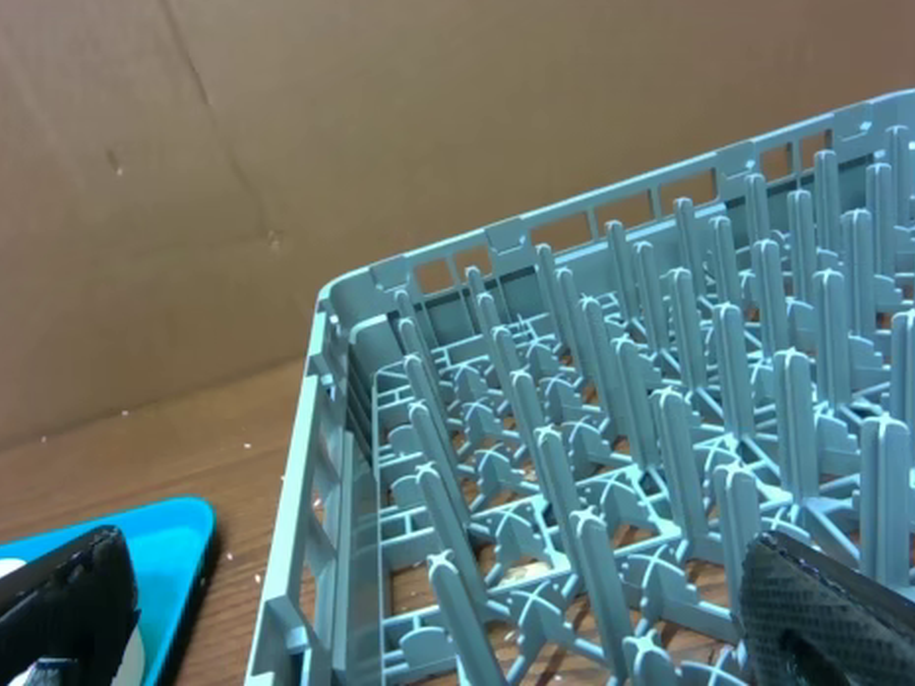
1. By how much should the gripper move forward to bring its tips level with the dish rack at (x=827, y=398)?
About 22.1 cm.
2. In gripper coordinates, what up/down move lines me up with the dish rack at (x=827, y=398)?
It's 10.2 cm down in the gripper's frame.
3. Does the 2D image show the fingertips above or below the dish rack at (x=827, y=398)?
In the 2D image, the fingertips are below the dish rack at (x=827, y=398).
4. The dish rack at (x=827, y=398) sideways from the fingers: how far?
For the dish rack at (x=827, y=398): 20.7 cm right.
